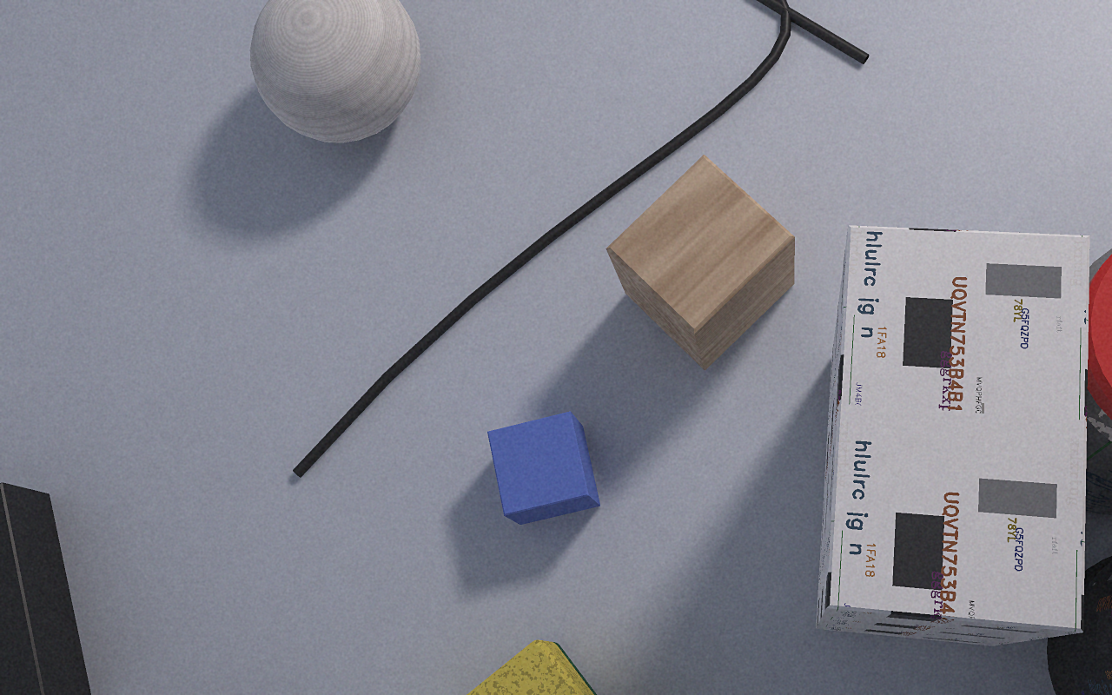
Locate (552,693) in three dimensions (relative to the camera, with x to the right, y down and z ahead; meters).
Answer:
(-0.001, 0.119, 0.463)

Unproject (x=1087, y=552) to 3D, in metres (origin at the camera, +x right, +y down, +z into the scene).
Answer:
(0.187, 0.072, 0.476)

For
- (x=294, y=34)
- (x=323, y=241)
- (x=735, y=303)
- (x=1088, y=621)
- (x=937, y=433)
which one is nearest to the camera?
(x=937, y=433)

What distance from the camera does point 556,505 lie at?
48.4 centimetres

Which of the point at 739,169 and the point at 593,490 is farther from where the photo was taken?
the point at 739,169

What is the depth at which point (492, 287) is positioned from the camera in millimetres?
533

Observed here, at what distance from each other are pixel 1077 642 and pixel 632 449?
0.17 m

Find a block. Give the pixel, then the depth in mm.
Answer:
[704, 261], 462 mm

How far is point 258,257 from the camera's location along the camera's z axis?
557 mm

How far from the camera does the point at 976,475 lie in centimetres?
33.8

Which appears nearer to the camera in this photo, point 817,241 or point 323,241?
point 817,241

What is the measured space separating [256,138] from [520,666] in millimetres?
251

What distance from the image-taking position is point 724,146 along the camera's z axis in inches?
21.03

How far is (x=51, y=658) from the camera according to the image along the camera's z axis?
1.658 ft

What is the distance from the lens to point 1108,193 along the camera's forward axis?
50.4cm

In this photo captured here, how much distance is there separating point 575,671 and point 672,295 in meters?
0.14

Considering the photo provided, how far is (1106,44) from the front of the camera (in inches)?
20.39

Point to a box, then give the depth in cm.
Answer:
(957,437), 34.1 cm

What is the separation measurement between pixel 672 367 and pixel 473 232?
0.10 metres
